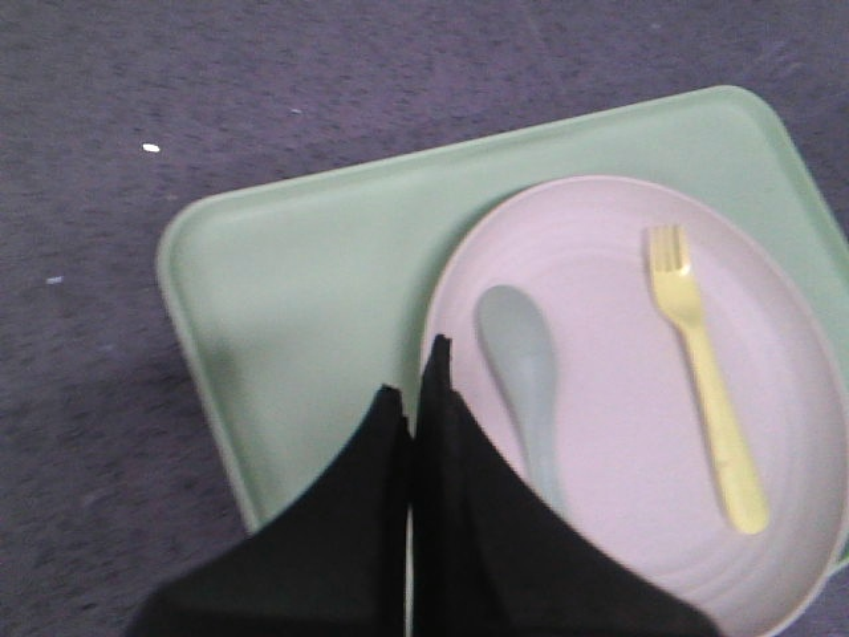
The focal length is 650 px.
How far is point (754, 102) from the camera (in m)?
0.409
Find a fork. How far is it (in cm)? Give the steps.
Pixel: (677, 295)
Edge pixels: (658, 227), (752, 533)
Apparent span = sqrt((752 - 658)**2 + (533 - 227)**2) = 320 px
Real span ~ 15.9 cm
Depth = focal length * real span / apparent span = 650 * 15.9 / 320 = 32.3 cm
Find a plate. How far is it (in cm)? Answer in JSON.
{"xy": [564, 242], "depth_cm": 33.7}
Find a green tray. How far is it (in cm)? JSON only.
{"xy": [299, 282], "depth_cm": 29.7}
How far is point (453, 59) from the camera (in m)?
0.365
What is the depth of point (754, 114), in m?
0.411
